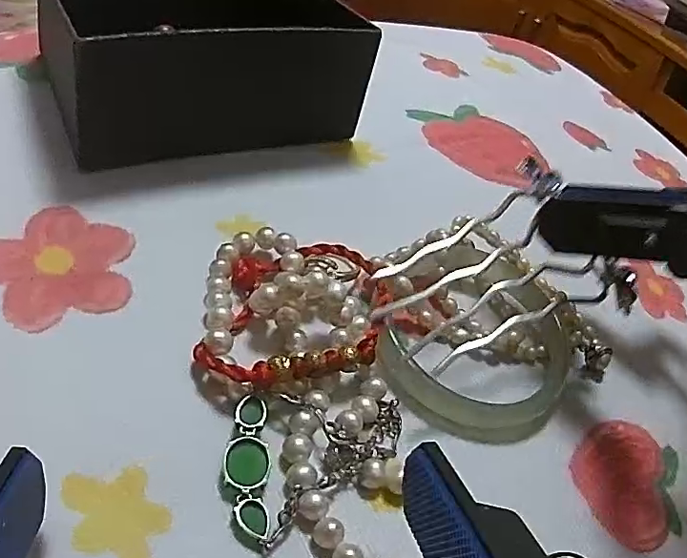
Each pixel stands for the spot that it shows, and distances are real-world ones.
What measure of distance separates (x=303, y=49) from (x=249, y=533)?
0.18 meters

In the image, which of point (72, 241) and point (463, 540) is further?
point (72, 241)

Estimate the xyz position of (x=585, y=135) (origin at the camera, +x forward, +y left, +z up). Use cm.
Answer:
(37.1, -16.9, 9.7)

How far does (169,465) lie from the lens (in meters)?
0.14

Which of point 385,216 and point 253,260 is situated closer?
point 253,260

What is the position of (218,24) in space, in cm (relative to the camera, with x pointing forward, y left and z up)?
(31.5, 6.7, 15.0)

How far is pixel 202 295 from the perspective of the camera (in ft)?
0.59

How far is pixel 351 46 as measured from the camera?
233 millimetres

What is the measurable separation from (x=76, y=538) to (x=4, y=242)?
108mm

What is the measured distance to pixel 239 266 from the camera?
0.18m

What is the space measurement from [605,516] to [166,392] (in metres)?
0.14

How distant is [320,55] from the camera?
228 millimetres

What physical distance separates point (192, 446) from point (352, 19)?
0.652 ft

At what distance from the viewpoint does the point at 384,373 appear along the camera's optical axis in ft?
0.58

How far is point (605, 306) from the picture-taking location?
0.777ft

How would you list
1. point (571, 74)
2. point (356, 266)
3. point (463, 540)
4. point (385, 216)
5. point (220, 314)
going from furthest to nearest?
1. point (571, 74)
2. point (385, 216)
3. point (356, 266)
4. point (220, 314)
5. point (463, 540)

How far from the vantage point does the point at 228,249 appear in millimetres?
190

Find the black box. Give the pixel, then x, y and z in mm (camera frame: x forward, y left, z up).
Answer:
[203, 73], at (206, 50, 77)
